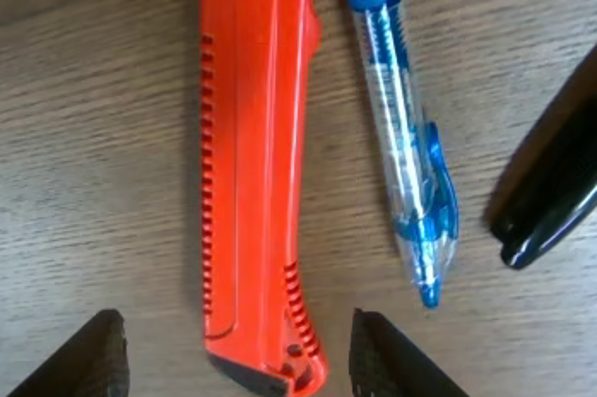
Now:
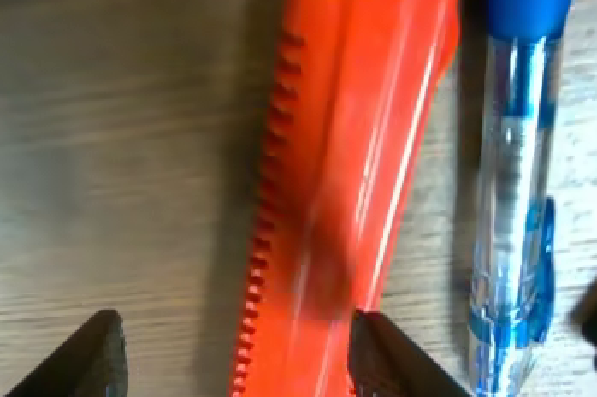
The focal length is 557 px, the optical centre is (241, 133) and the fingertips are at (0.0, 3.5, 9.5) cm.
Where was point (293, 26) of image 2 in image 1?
[204, 30]
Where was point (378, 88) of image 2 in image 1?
[265, 69]
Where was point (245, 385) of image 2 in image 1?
[211, 297]
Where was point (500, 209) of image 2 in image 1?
[392, 134]
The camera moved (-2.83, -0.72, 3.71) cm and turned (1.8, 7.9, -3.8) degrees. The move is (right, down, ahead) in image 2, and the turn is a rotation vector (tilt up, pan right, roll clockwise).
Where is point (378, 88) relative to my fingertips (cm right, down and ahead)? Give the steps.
In image 1: (265, 69)
Lens distortion: small
With the camera's turn undone = (265, 69) rotated by (-1.8, -7.9, 3.8) degrees = (192, 86)
Shift in x = 192 - 378 = -186 px
Pixels from centre = 192 - 241 = -49 px
Depth = (focal length × move right - pixels from centre × move ahead) / shift = (557 × (-2.83) - (-49) × 3.71) / (-186) = (-1576.31 - (-181.79)) / (-186) = -1394.52 / (-186) = 7.5 cm
Right of the camera = (x - centre x) × depth / focal length = (378 - 241) × 7.5 / 557 = 1.8 cm
Down from the camera = (y - centre y) × depth / focal length = (88 - 133) × 7.5 / 557 = -0.6 cm
From the fingertips = (right, down, depth) - fingertips = (1.8, -0.6, 7.5) - (0.0, 3.5, 9.5) = (1.8, -4.1, -2.0) cm
Would closing now pinch that exact spot? no
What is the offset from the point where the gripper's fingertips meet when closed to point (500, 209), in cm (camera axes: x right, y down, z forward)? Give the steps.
In image 1: (392, 134)
Lens distortion: small
With the camera's turn undone = (392, 134) rotated by (-1.8, -7.9, 3.8) degrees = (311, 158)
Shift in x = 311 - 500 = -189 px
Pixels from centre = 311 - 241 = 70 px
Depth = (focal length × move right - pixels from centre × move ahead) / shift = (557 × (-2.83) - 70 × 3.71) / (-189) = (-1576.31 - 259.7) / (-189) = -1836.01 / (-189) = 9.7 cm
Right of the camera = (x - centre x) × depth / focal length = (500 - 241) × 9.7 / 557 = 4.5 cm
Down from the camera = (y - centre y) × depth / focal length = (209 - 133) × 9.7 / 557 = 1.3 cm
From the fingertips = (right, down, depth) - fingertips = (4.5, 1.3, 9.7) - (0.0, 3.5, 9.5) = (4.5, -2.2, 0.2) cm
Would closing now pinch that exact spot? no
